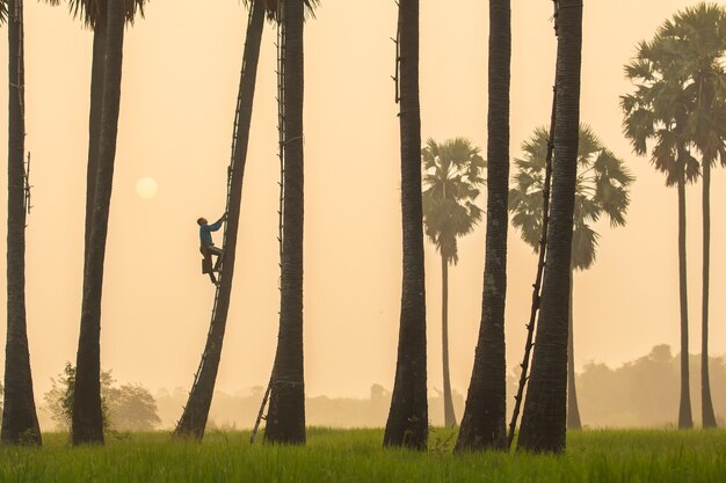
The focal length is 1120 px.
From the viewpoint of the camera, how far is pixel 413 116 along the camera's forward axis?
20766mm

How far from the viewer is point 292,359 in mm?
21062

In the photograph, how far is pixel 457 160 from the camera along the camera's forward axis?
5981cm

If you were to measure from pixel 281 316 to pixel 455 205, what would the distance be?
1538 inches

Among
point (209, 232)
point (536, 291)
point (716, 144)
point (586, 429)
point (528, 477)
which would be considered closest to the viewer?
point (528, 477)

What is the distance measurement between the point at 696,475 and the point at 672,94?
38852 mm

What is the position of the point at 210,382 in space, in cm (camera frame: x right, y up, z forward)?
(-359, -334, 2631)

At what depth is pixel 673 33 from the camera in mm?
49281

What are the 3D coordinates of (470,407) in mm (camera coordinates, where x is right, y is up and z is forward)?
(1773, -2742, 18453)

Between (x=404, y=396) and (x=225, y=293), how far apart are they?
27.3 feet

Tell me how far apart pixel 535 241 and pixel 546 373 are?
119 ft

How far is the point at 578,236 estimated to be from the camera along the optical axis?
51219mm

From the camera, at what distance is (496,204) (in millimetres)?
19172

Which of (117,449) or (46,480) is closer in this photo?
(46,480)

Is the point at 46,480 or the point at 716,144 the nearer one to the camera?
the point at 46,480

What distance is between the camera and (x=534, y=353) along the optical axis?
17.7 m

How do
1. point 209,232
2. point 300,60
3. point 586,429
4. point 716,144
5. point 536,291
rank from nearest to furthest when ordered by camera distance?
point 536,291 → point 300,60 → point 209,232 → point 586,429 → point 716,144

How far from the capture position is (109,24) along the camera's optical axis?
23594mm

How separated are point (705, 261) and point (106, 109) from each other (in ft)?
97.5

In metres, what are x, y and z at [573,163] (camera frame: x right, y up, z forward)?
(3.39, 1.25, 18.00)

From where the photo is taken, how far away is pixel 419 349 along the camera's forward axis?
65.1ft

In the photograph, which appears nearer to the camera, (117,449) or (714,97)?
(117,449)

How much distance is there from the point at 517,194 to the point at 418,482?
41.2m
